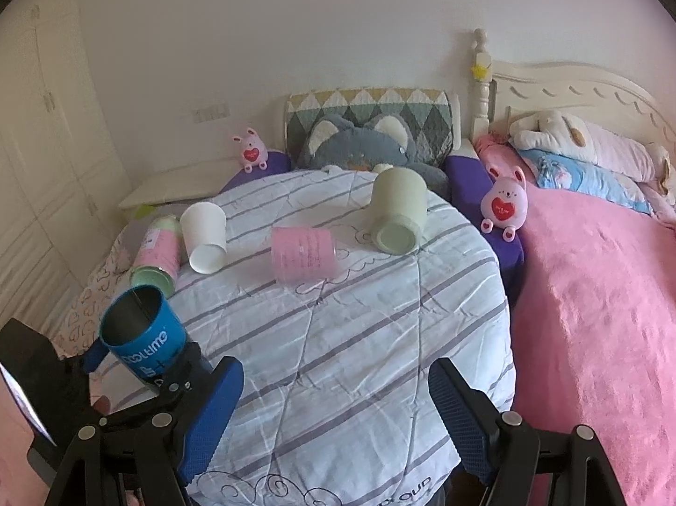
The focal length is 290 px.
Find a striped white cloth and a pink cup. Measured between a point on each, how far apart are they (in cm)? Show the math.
Striped white cloth: pixel (335, 431), depth ≈ 20.5 cm
Pink cup: pixel (302, 252), depth ≈ 29.5 cm
Difference across the image ≈ 15.2 cm
Depth difference = 29.5 - 20.5 = 9.0 cm
Total distance = sqrt(difference across the image^2 + depth difference^2) = sqrt(15.2^2 + 9.0^2) = 17.7 cm
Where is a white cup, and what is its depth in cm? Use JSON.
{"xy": [203, 222], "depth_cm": 35.1}
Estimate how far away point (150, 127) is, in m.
1.30
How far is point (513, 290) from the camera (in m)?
0.59
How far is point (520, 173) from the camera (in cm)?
48.7
